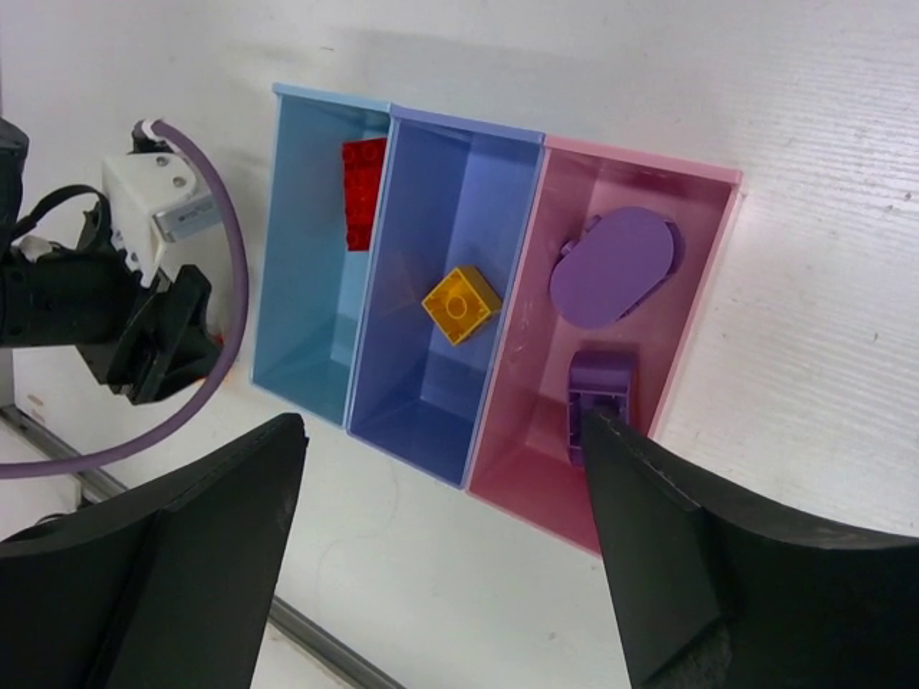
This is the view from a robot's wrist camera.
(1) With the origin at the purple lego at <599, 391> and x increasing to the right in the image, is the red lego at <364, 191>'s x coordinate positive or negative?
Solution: negative
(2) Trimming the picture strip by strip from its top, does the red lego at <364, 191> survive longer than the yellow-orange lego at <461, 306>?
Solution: no
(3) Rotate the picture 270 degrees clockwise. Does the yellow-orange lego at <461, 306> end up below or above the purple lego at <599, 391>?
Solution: below
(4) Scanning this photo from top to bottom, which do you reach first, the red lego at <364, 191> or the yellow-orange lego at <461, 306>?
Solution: the red lego
